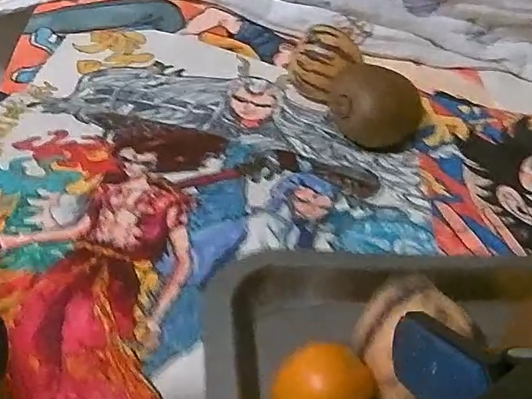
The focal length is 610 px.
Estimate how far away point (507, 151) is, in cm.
38.1
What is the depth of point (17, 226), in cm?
26.1
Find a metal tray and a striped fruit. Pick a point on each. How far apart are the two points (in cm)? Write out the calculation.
Metal tray: at (274, 301), depth ≈ 25.4 cm
Striped fruit: at (328, 50), depth ≈ 38.2 cm
Difference across the image ≈ 14.3 cm
Depth difference = 38.2 − 25.4 = 12.8 cm
Distance = √(difference across the image² + depth difference²) = √(14.3² + 12.8²) = 19.2 cm
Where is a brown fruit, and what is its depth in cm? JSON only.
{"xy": [374, 106], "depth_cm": 35.3}
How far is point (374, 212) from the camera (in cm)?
31.5
